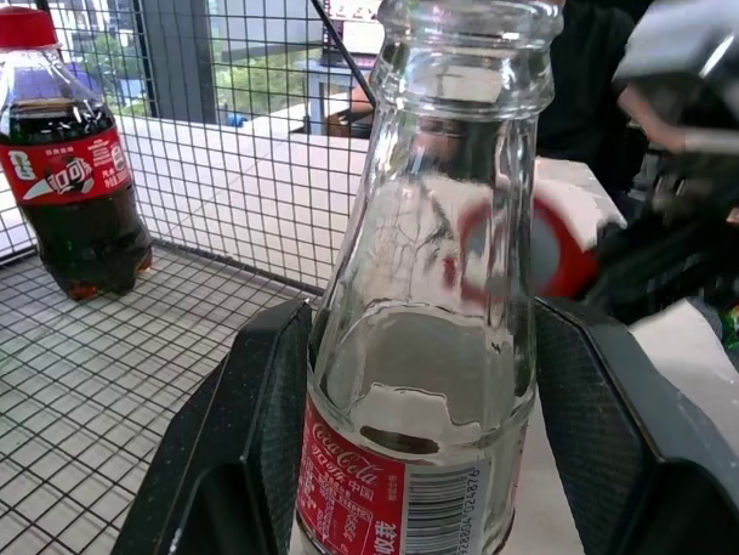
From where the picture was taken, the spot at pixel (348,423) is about 4 in away.
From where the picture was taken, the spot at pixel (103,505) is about 7 in away.
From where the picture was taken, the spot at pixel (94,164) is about 10 in away.
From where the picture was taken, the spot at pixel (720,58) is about 5 in away.
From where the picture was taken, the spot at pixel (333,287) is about 4 in away.
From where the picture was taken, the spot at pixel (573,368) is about 3 in away.
